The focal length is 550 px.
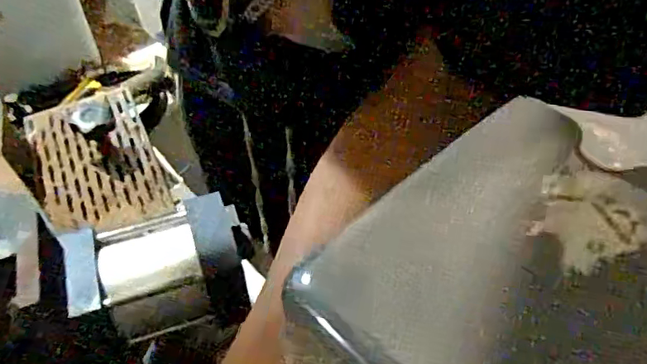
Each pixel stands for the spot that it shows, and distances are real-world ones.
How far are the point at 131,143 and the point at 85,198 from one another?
0.280ft

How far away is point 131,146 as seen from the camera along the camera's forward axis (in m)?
0.62

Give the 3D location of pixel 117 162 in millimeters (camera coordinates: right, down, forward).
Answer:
(-227, -21, 600)

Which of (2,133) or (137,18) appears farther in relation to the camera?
(137,18)

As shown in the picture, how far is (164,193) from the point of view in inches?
22.77

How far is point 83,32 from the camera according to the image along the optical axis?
1.04 m

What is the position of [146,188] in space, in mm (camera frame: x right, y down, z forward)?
(-190, 7, 581)

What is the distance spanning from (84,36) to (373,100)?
89.9cm

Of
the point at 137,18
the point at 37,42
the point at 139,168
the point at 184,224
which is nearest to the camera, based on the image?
the point at 184,224

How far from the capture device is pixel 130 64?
1120mm

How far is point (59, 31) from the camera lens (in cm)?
100.5

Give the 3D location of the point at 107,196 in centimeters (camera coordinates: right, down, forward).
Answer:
(-22.8, 1.5, 57.5)

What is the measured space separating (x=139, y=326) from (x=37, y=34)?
0.77 meters

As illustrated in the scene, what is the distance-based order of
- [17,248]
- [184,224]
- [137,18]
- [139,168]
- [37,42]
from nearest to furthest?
[17,248] < [184,224] < [139,168] < [37,42] < [137,18]

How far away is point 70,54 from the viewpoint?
40.28 inches

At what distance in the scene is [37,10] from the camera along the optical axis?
963 mm

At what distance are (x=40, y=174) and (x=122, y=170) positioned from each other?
0.09m

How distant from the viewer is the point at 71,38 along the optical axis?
1.03 m

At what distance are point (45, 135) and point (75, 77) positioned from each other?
0.44 m

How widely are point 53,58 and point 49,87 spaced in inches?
2.20

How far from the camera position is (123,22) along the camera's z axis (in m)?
1.23

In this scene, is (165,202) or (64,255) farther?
(165,202)

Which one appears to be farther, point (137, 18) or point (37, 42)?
point (137, 18)
